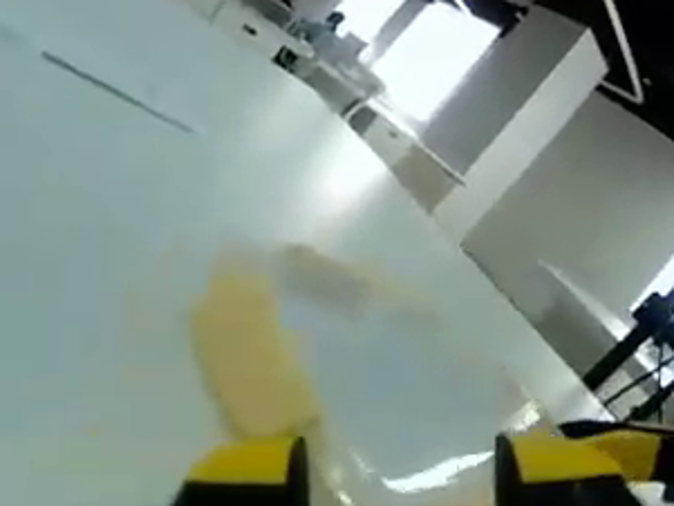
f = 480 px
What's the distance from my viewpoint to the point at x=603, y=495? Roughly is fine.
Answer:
Looks like 7 centimetres.
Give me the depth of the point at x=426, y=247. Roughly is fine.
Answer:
Looks like 50 centimetres.
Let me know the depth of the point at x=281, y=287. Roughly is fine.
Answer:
The depth is 22 centimetres.
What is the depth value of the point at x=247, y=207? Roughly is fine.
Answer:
Depth: 26 centimetres.
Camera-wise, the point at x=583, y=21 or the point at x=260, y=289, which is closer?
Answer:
Pretty sure it's the point at x=260, y=289.
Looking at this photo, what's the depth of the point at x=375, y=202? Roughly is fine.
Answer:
50 centimetres from the camera.
